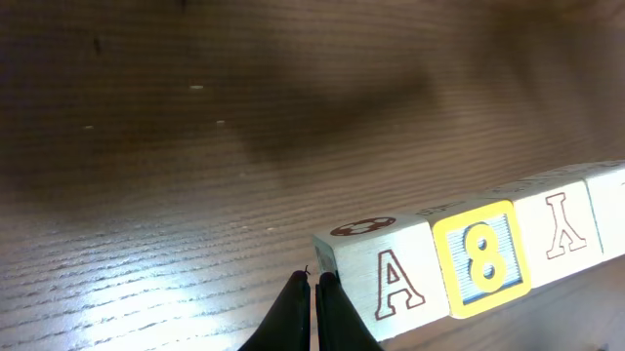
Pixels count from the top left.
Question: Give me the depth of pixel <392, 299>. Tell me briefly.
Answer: 8.7 cm from the camera.

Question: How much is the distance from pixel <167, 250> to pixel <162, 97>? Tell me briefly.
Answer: The distance is about 6.7 cm.

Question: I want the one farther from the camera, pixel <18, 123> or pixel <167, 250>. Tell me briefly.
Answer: Pixel <167, 250> is deeper.

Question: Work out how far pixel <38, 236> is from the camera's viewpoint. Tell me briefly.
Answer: About 11.8 cm.

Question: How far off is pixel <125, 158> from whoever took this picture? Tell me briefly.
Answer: Somewhere near 12.9 cm.

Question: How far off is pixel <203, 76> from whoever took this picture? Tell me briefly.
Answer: That's 14.0 cm.

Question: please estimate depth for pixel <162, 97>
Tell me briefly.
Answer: Its depth is about 13.3 cm.

